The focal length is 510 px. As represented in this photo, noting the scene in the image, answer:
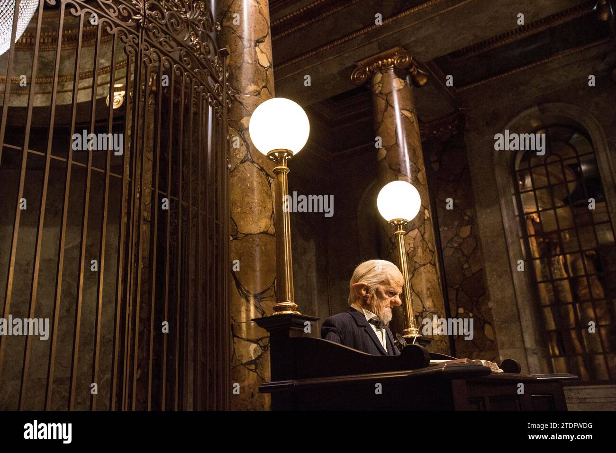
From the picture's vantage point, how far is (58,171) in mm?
8734

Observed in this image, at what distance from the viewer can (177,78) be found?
4.67m

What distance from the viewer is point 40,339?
7.94m

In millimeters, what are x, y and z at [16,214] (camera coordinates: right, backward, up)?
(-1189, -2080, 49)

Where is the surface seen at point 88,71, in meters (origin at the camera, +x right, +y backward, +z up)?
(-3.89, -9.05, 2.75)

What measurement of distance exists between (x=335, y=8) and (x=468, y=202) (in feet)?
15.0

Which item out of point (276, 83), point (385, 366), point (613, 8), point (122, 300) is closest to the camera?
point (385, 366)

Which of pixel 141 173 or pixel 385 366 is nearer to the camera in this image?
pixel 385 366

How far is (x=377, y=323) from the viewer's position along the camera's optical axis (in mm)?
3217

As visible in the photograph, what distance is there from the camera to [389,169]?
7.37 meters

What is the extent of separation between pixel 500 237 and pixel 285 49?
5.26m

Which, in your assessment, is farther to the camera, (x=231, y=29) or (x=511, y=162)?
(x=511, y=162)

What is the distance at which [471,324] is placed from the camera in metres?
9.55

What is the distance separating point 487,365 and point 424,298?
14.3 ft

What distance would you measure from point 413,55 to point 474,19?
3.39 ft

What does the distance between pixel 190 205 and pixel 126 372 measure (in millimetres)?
1085

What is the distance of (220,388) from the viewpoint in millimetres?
3111

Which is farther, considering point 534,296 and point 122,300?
point 534,296

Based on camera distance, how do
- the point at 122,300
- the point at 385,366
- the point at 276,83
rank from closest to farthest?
the point at 385,366, the point at 122,300, the point at 276,83

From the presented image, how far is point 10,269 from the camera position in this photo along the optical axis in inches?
78.9

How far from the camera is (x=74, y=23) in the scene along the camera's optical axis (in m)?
9.27

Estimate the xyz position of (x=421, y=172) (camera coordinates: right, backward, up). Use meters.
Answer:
(1.65, -7.43, 0.78)

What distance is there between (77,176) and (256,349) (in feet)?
22.3
